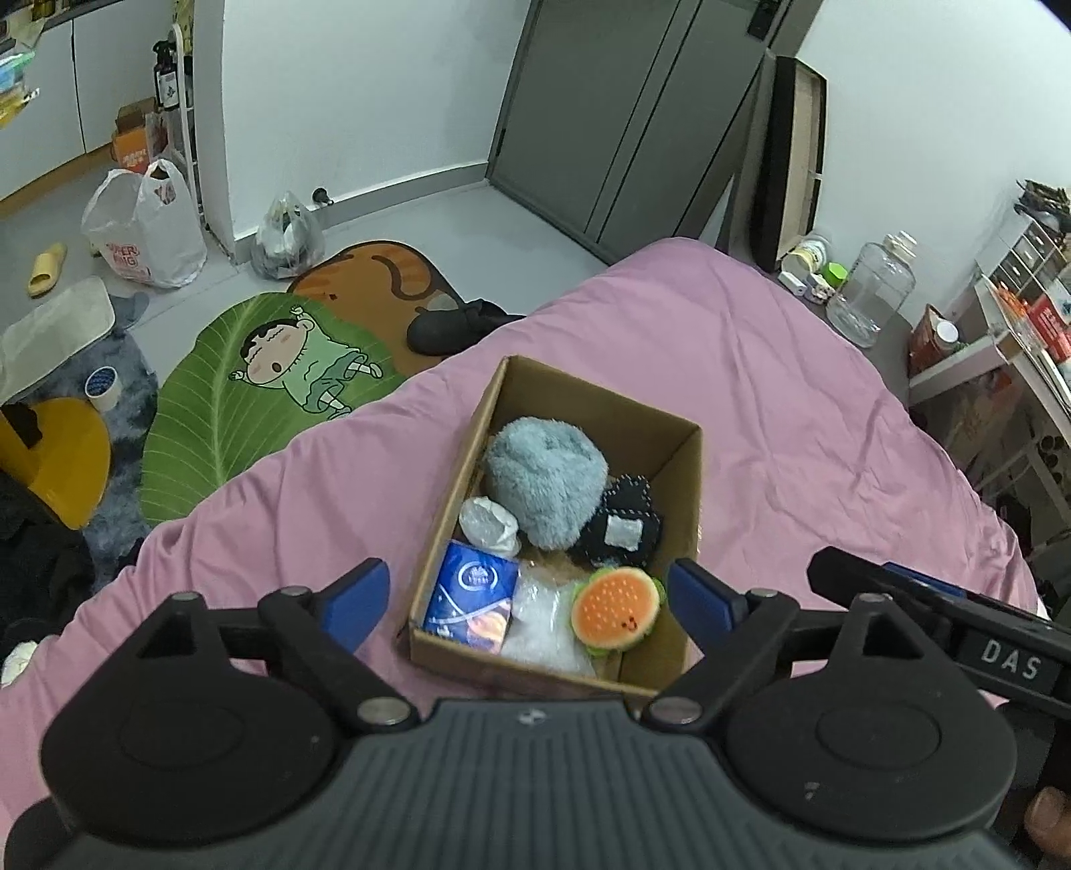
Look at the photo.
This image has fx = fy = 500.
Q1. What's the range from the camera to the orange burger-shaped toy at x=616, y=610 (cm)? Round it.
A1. 30 centimeters

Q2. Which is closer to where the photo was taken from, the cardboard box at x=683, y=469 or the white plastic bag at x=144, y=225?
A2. The cardboard box

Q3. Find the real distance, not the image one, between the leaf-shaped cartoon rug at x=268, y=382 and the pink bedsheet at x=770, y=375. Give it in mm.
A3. 899 millimeters

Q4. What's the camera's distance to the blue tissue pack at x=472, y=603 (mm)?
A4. 309 millimeters

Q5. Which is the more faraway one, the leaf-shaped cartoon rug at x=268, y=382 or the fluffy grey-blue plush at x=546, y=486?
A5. The leaf-shaped cartoon rug

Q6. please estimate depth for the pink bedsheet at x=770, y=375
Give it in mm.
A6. 552 millimeters

